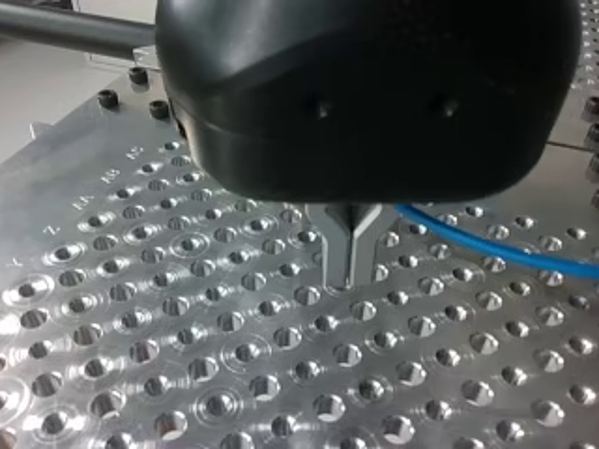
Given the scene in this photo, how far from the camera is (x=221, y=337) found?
0.605 feet

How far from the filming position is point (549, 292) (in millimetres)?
203

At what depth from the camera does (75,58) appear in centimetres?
192.1

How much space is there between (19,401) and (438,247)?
15.3 centimetres

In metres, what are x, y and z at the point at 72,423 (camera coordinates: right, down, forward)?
(-0.064, 0.056, 0.160)

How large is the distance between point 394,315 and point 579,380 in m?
0.060

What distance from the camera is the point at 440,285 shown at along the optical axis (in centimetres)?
20.5

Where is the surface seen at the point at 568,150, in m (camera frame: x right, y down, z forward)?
(0.130, -0.036, 0.276)

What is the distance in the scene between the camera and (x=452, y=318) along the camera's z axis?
19.3 cm

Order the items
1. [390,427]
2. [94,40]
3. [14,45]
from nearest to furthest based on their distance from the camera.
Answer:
[390,427], [94,40], [14,45]

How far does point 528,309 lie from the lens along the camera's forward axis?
197 mm

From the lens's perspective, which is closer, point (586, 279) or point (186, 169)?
point (586, 279)

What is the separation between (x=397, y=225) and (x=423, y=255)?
0.064 feet

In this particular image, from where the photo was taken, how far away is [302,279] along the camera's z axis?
0.205m

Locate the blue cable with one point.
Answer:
(536, 262)

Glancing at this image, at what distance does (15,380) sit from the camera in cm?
17.1

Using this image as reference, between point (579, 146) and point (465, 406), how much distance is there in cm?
17.1

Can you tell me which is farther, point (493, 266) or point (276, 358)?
point (493, 266)
